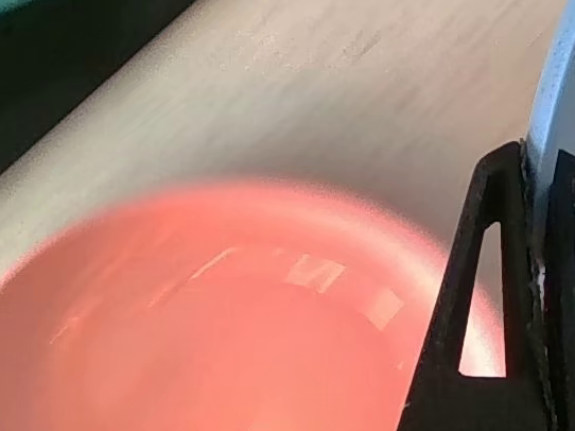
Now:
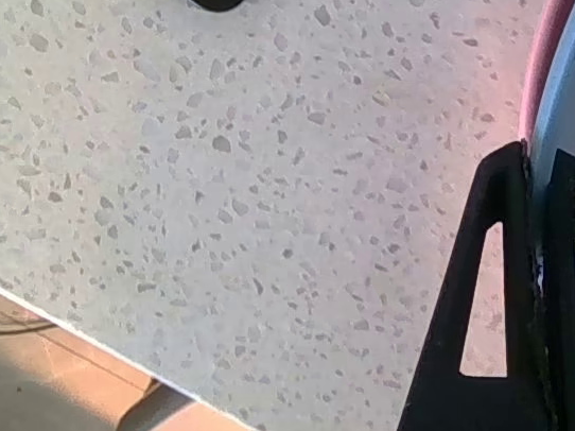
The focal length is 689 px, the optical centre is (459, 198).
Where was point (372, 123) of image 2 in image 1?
out of view
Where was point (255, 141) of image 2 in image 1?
out of view
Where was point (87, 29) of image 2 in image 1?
out of view
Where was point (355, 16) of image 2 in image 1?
out of view
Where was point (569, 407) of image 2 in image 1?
on the gripper
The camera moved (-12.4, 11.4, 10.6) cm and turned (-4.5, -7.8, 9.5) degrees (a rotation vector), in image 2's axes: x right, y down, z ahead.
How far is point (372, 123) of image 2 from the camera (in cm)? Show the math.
Match in image 1: out of view, so can't triangulate
Depth ≈ 18.5 cm
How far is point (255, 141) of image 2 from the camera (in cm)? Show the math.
Match in image 1: out of view, so can't triangulate
Depth ≈ 18.3 cm
